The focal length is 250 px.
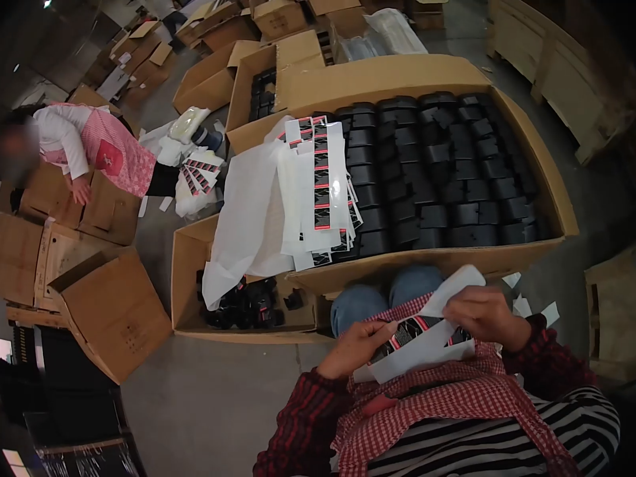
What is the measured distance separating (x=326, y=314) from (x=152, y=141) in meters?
1.871

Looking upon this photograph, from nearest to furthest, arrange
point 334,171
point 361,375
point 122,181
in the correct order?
point 361,375 → point 334,171 → point 122,181

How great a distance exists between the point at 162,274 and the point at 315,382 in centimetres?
153.3

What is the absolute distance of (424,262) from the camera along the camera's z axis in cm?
47.6

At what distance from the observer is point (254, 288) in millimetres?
1059

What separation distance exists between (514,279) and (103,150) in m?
1.845

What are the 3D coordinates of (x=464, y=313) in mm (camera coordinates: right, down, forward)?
(197, 98, 274)

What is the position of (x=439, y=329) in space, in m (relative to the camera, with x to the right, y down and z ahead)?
(0.187, 0.137, 0.319)

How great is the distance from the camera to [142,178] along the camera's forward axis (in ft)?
3.195

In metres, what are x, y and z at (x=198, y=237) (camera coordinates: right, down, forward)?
(-0.566, -0.004, 1.061)

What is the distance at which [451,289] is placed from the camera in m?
0.337

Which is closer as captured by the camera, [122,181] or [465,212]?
[465,212]

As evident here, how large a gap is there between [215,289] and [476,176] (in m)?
0.680

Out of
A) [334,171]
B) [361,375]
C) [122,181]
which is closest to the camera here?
[361,375]

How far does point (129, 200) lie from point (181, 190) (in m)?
0.879

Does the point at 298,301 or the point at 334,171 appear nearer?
the point at 334,171

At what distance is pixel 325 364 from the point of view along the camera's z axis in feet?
1.050

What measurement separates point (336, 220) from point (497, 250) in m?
0.367

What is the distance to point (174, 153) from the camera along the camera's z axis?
4.995 ft

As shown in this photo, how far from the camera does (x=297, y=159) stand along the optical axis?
0.605 metres

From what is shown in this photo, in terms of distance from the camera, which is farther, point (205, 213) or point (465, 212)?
point (205, 213)

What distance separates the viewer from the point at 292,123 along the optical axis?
2.146 feet

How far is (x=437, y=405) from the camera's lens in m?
0.225
